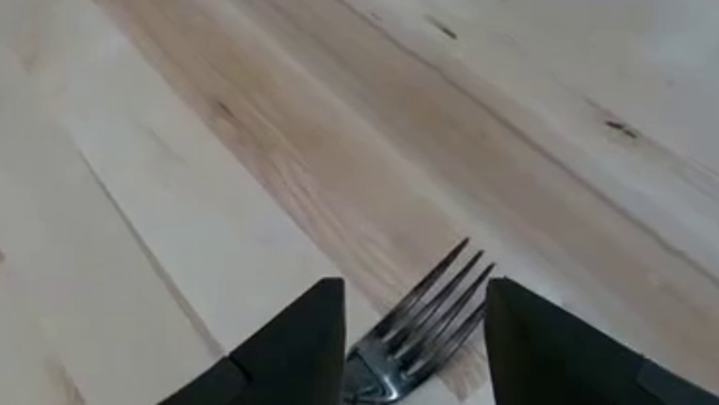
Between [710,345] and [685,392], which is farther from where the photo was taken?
[710,345]

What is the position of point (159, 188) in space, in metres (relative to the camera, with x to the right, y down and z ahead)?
(-0.075, -0.005, 0.236)

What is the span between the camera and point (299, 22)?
0.263 metres

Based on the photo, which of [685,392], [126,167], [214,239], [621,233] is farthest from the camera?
[126,167]

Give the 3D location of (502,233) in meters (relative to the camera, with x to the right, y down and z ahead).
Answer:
(0.046, 0.010, 0.203)

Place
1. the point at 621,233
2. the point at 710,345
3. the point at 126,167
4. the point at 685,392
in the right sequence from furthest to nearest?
1. the point at 126,167
2. the point at 621,233
3. the point at 710,345
4. the point at 685,392

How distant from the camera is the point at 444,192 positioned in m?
0.214

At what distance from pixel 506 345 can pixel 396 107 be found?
152mm

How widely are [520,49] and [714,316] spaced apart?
115 mm

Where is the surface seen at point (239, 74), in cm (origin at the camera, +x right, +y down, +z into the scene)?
(-4.9, -5.2, 25.6)

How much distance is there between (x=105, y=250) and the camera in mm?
227

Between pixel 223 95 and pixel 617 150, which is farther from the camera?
pixel 223 95

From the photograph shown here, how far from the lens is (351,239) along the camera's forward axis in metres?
0.212

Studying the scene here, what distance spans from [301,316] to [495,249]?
0.124 meters

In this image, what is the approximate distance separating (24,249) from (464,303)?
0.536 feet

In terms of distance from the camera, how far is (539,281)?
19.3 centimetres

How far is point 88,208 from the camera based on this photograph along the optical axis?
0.780ft

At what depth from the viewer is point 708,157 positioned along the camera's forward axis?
202 mm

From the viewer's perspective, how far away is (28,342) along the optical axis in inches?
8.49

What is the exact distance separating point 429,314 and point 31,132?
0.601 ft

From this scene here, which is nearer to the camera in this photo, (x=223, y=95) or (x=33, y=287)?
(x=33, y=287)

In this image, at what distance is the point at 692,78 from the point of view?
0.711 feet

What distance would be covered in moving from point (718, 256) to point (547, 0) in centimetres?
11.7
